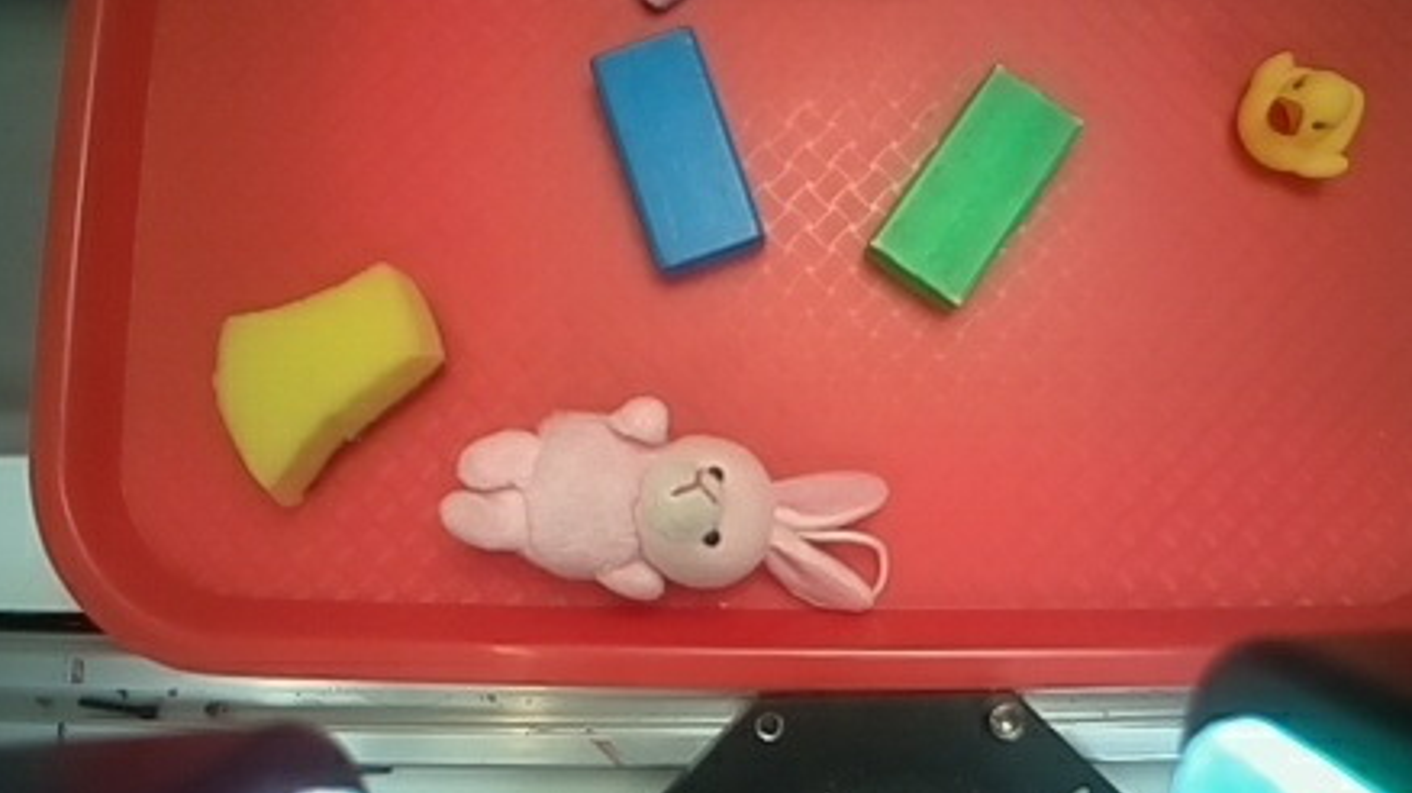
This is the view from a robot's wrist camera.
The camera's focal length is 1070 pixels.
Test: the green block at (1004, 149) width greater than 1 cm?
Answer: yes
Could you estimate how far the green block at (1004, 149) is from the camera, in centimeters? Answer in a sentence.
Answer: The green block at (1004, 149) sits about 28.3 cm away.
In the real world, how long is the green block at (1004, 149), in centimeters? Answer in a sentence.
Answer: That's around 6.2 cm.
